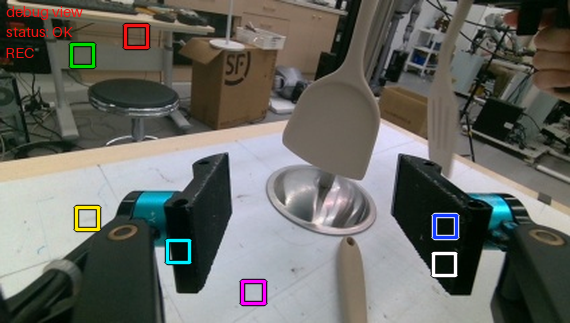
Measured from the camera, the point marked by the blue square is seventy-four millimetres away.
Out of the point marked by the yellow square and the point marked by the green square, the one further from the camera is the point marked by the green square.
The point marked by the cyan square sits seventy-one millimetres from the camera.
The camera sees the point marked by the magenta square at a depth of two hundred fifty-one millimetres.
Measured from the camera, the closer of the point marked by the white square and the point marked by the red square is the point marked by the white square.
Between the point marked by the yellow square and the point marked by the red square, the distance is two thousand millimetres.
